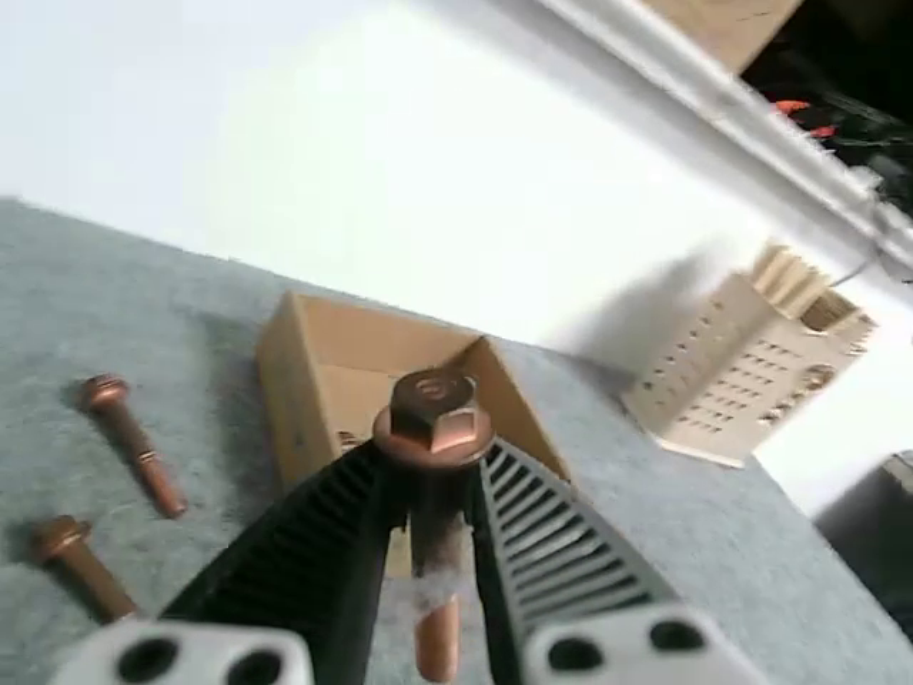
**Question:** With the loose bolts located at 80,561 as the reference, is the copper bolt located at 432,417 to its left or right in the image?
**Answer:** right

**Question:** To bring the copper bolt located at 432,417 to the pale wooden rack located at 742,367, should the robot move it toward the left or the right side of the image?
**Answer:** right

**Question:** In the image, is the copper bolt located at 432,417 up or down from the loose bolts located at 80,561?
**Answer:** up

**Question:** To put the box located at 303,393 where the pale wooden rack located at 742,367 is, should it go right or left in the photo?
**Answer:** right

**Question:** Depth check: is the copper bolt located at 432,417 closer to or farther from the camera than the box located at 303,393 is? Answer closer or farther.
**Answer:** closer

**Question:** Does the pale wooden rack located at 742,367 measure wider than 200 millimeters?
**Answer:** no

